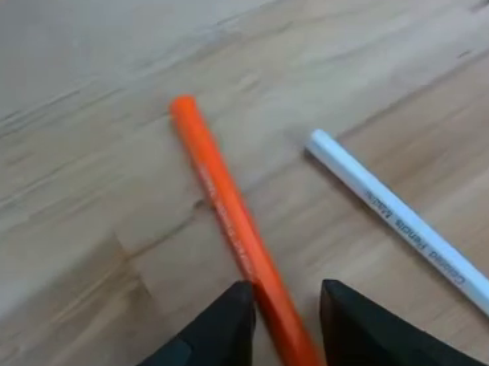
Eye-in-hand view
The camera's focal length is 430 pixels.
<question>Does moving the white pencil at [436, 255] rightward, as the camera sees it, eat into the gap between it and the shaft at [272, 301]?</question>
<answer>No</answer>
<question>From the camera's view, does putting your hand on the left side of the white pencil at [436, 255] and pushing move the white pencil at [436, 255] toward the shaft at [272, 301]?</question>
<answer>No</answer>
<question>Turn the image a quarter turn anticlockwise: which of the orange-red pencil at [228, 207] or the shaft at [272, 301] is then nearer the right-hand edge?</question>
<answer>The shaft</answer>
